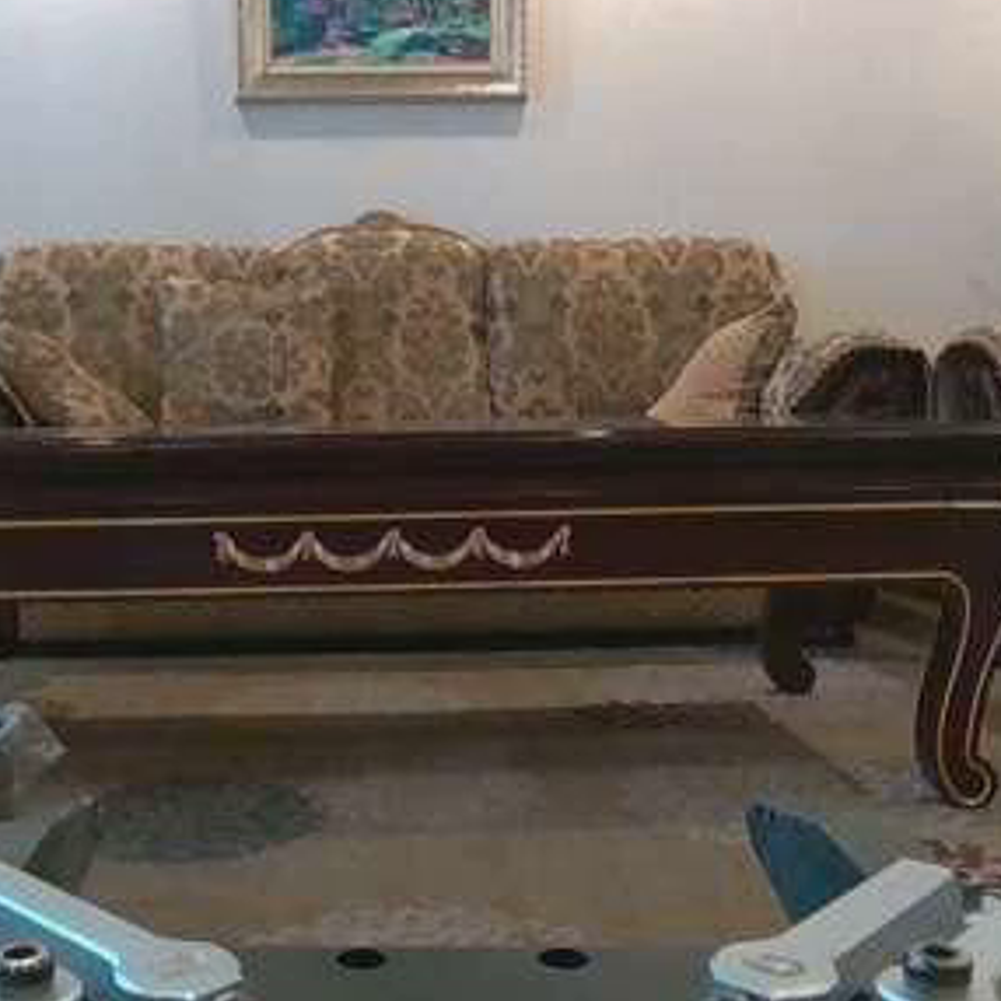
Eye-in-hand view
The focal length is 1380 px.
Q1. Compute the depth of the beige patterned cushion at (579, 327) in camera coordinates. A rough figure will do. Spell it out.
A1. Three hundred forty-six centimetres

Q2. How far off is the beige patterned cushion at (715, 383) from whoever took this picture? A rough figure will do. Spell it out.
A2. Three hundred sixteen centimetres

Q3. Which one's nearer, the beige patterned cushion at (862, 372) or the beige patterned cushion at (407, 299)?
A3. The beige patterned cushion at (862, 372)

